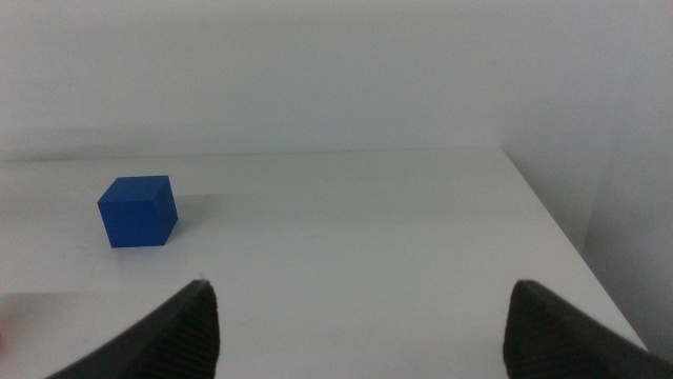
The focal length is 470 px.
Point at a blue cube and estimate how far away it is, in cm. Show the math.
Location: (138, 208)
Edge pixels: (100, 213), (176, 209)
Span in pixels = √((176 − 100)² + (213 − 209)²) = 76 px
True span ≈ 7.0 cm
Depth = focal length × true span ÷ span in pixels = 470 × 7.0 ÷ 76 = 43.3 cm
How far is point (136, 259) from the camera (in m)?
0.438
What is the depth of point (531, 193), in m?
0.527
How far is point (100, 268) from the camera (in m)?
0.426
